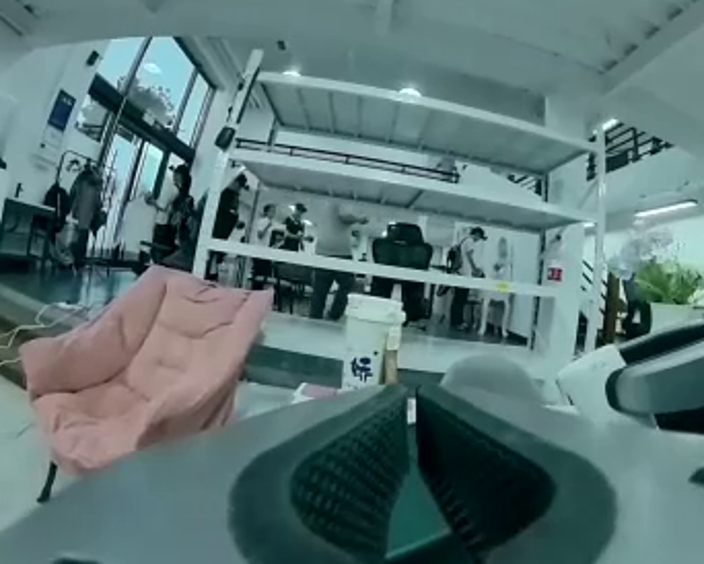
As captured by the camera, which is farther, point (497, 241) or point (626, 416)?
point (497, 241)

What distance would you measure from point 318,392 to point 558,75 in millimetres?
2803

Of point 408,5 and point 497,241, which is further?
point 497,241

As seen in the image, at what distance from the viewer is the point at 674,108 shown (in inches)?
67.21

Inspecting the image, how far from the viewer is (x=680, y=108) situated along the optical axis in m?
1.649

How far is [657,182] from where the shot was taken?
127.81 inches

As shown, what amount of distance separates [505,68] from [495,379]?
2.316 metres

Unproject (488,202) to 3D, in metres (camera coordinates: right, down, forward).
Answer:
(0.689, -0.395, 1.436)

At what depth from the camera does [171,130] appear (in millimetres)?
5711

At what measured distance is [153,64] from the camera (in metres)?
4.498

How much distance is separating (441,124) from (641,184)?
457.2 centimetres

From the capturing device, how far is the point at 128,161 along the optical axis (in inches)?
186.68

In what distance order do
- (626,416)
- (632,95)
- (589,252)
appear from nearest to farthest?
(626,416)
(632,95)
(589,252)

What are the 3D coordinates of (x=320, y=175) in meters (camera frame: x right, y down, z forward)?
(-0.168, -0.521, 1.498)

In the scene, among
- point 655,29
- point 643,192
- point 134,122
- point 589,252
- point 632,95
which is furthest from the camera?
point 589,252

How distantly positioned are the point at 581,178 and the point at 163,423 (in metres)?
2.591

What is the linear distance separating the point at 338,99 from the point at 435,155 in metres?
0.847

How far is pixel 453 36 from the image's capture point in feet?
5.984

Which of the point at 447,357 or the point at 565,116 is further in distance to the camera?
the point at 565,116

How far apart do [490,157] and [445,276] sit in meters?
1.070

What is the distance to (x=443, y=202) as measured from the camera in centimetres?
162.2

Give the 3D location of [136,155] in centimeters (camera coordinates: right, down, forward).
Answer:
(-395.8, -211.7, 492.5)

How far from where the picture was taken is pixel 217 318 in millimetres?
1258
